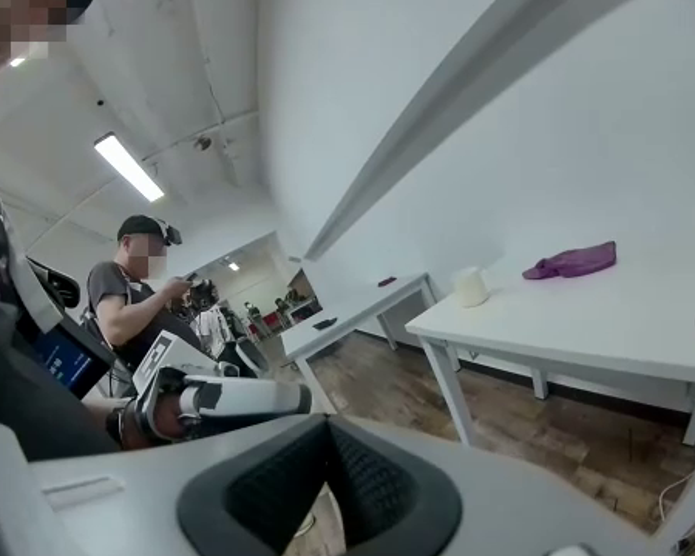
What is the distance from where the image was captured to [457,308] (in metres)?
0.644

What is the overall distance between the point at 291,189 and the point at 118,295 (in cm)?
225.4

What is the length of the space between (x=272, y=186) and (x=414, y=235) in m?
2.563

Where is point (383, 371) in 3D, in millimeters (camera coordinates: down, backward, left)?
(840, -1986, -337)

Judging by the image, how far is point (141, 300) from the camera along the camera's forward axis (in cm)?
65.1

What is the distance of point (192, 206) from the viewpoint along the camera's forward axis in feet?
10.529

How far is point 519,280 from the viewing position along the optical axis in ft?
1.946

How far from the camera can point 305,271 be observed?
3.852 meters

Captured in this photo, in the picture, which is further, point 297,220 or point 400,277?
point 297,220

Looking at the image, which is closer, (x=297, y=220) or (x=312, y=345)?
(x=312, y=345)

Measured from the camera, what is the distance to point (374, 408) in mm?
1523

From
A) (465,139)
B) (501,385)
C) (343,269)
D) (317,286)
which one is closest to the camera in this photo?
(465,139)

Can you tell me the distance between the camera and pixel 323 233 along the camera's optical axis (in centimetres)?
251.1

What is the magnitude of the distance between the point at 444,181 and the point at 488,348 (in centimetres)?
85.0

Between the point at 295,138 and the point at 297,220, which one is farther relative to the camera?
the point at 297,220

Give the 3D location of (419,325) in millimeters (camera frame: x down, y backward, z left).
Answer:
(136, -661, -212)

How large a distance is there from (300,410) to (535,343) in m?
0.394

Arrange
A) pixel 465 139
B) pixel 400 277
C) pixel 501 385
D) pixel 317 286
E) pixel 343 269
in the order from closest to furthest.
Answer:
pixel 465 139 → pixel 501 385 → pixel 400 277 → pixel 343 269 → pixel 317 286

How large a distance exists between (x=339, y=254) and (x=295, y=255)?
4.121 ft

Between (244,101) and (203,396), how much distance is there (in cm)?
289.3

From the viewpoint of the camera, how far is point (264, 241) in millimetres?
3977

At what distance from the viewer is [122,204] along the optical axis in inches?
94.15

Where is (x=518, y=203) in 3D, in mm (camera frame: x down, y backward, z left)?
(-288, -756, -634)
